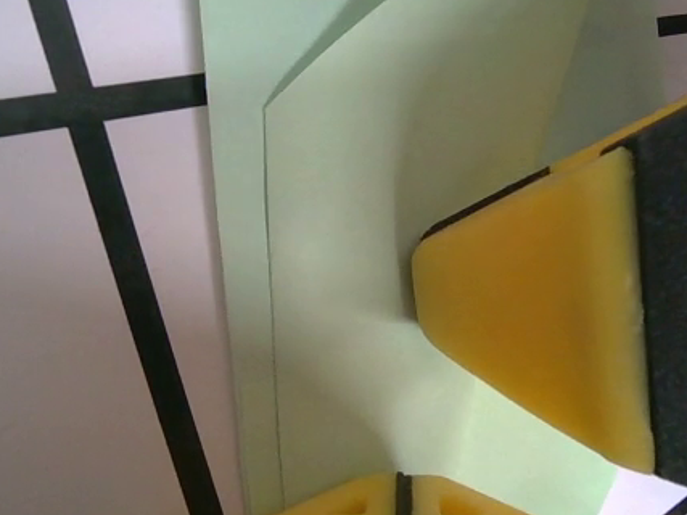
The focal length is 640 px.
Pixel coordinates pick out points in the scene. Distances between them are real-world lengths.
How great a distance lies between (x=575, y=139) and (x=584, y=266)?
57 mm

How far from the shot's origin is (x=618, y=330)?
0.063m

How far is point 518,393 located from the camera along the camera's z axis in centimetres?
7.7

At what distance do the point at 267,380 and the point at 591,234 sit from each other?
46mm

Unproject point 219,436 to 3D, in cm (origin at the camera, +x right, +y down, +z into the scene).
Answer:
(-1.6, 2.3, 8.3)

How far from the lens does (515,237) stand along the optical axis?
0.074 metres

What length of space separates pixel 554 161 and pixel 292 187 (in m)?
0.051

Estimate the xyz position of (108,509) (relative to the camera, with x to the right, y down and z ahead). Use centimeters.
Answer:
(-2.8, 3.0, 7.7)

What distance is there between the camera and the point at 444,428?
0.327 ft

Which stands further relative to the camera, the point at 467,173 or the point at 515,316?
the point at 467,173

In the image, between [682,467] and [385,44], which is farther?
[385,44]

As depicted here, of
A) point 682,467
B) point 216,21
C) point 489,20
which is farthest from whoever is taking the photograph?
point 489,20

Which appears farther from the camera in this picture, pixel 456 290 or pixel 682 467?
pixel 456 290

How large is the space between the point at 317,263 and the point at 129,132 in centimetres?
2.9

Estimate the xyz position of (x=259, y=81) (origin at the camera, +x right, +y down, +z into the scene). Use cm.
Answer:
(-1.1, -2.3, 8.6)

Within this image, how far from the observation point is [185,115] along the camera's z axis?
8.2cm

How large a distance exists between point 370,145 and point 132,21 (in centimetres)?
3.5

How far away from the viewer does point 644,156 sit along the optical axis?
0.197ft

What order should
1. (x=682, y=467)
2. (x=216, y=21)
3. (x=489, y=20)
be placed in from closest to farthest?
(x=682, y=467) < (x=216, y=21) < (x=489, y=20)

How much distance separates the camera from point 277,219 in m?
0.087

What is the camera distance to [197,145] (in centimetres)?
8.3

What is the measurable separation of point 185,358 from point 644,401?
54 mm

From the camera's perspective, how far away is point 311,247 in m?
0.089
